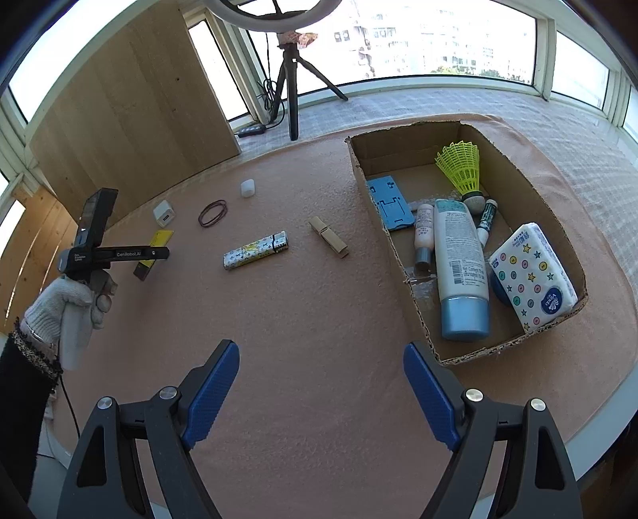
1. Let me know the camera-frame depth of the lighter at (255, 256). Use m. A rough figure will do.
Around 0.28 m.
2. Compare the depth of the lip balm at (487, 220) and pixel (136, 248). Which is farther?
Pixel (136, 248).
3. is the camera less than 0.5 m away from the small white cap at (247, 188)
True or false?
True.
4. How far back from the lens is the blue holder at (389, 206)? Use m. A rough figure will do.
Around 0.26 m.
